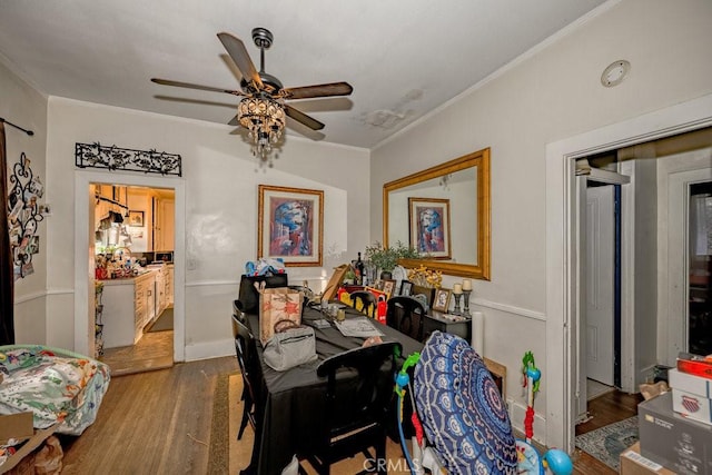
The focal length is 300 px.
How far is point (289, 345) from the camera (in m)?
1.627
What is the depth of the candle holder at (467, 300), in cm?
282.8
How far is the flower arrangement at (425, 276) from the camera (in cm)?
335.8
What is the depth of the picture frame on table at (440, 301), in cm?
297.1
